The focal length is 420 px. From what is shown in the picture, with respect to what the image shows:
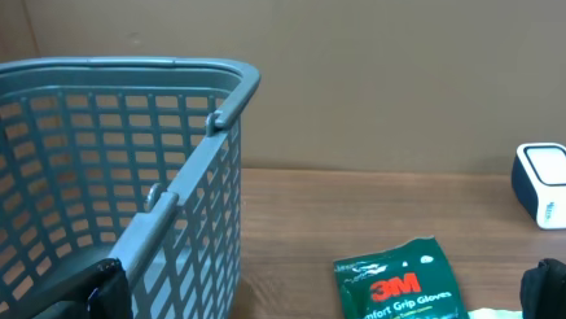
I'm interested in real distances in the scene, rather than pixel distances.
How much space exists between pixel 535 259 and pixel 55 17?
2.785 feet

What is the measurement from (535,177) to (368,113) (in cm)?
28.6

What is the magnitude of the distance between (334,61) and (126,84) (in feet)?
1.133

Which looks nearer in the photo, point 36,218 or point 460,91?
point 36,218

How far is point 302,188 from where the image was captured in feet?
2.436

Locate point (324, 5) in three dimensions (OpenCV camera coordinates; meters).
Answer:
(0.066, -0.244, 0.650)

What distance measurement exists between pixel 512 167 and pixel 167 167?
59.0cm

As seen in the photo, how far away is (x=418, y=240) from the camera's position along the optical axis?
544 millimetres

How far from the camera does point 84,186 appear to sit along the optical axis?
1.823 ft

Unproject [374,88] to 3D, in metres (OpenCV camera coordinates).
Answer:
(0.158, -0.121, 0.702)

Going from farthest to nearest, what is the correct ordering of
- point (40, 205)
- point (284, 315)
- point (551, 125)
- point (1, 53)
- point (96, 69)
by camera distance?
point (1, 53)
point (551, 125)
point (40, 205)
point (284, 315)
point (96, 69)

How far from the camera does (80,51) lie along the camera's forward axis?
2.527 feet

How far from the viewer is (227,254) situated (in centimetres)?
41.6

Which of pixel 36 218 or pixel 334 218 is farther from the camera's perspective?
pixel 334 218

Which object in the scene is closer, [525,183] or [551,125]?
[525,183]

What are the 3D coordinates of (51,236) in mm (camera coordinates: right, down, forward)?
(-291, 96, 575)

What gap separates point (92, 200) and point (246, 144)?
30.5cm

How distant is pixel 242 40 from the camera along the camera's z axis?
70.5 cm

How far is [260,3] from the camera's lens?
0.668m

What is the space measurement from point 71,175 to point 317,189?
1.212ft

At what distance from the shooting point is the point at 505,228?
0.605 m

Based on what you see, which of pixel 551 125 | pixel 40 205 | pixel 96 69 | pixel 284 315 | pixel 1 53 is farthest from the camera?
pixel 1 53

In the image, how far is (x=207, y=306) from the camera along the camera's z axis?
14.89 inches
